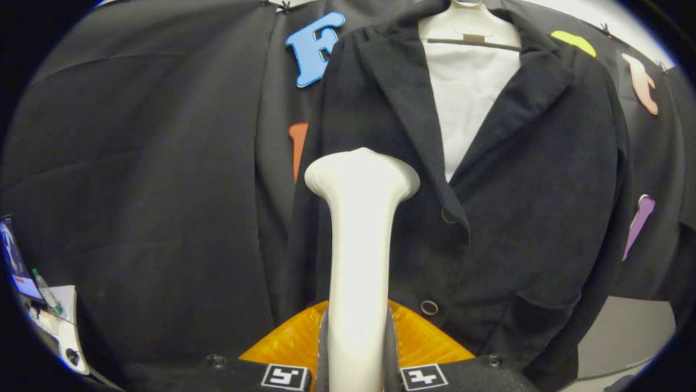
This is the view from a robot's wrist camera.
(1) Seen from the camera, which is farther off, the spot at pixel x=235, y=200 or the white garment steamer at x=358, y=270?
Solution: The spot at pixel x=235, y=200
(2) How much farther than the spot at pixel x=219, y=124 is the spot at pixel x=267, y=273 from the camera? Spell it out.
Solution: Twenty centimetres
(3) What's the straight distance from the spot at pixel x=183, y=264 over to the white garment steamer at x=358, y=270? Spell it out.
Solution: Eighty-five centimetres
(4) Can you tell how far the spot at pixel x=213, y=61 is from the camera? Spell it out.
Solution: Sixty-four centimetres
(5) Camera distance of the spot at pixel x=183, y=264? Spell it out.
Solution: Sixty-eight centimetres
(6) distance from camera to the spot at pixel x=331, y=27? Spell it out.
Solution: Seventy-four centimetres
